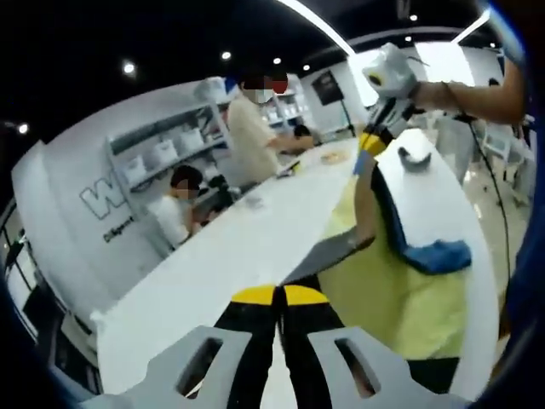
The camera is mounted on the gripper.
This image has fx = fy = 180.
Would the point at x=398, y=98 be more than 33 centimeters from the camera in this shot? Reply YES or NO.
NO

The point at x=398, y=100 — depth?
Around 18.2 centimeters

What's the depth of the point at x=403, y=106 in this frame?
Around 18.0 centimeters

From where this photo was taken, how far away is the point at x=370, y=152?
Around 23.4 centimeters

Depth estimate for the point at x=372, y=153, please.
Around 23.5 centimeters

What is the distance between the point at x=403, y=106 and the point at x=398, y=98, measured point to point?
Around 1.4 centimeters

